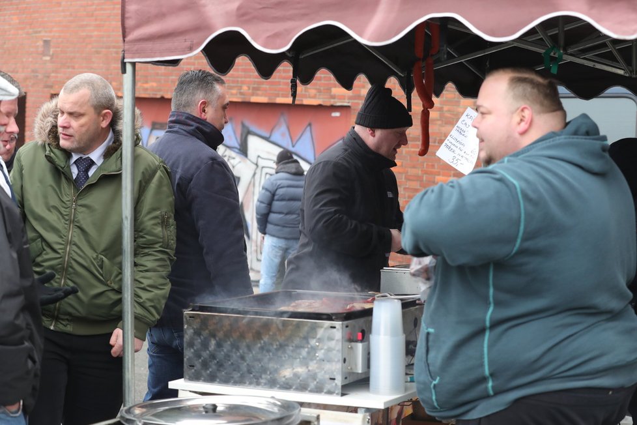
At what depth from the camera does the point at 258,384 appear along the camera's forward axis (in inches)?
231

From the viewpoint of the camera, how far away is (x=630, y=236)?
16.4 feet

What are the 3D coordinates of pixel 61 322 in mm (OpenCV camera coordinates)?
(-1038, 446, 6578)

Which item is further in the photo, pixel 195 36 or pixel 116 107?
pixel 116 107

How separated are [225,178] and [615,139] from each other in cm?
890

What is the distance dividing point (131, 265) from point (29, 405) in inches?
52.3

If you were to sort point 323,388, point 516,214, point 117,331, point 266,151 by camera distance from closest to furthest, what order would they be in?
point 516,214, point 323,388, point 117,331, point 266,151

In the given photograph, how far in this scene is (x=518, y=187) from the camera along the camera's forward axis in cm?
440

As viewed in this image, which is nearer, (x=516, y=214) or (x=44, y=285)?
(x=516, y=214)

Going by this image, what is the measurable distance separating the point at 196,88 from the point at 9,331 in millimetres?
3370

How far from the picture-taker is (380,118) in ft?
27.5

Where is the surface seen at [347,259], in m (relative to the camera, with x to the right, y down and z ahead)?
(0.14, 0.23, 8.09)

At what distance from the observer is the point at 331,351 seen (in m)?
5.57

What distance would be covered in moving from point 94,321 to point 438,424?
5.44 feet

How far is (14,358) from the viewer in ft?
16.1

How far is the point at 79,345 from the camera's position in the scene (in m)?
6.64

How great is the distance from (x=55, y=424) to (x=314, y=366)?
4.70 feet

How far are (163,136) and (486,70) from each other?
10.0 feet

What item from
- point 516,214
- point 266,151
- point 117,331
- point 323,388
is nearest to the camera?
point 516,214

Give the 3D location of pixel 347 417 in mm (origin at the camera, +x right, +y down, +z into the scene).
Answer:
(98, 693, 5508)

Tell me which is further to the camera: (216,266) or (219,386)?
(216,266)

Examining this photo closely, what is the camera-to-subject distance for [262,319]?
19.0 ft

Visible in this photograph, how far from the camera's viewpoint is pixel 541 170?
14.9ft
